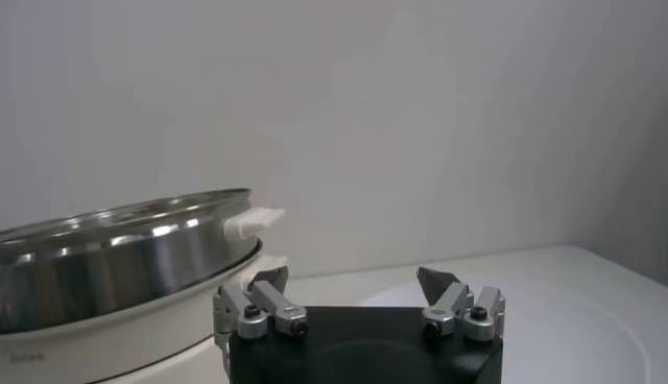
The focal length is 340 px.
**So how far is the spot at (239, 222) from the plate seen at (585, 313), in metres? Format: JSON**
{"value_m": 0.443}

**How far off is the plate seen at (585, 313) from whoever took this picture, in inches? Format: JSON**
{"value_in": 17.1}

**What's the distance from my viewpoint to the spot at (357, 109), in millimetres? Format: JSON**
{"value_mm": 676}

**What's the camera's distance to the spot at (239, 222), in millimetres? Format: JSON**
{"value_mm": 353}

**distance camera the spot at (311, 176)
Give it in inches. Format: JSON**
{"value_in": 27.7}

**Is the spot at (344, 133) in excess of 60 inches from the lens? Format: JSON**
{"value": false}

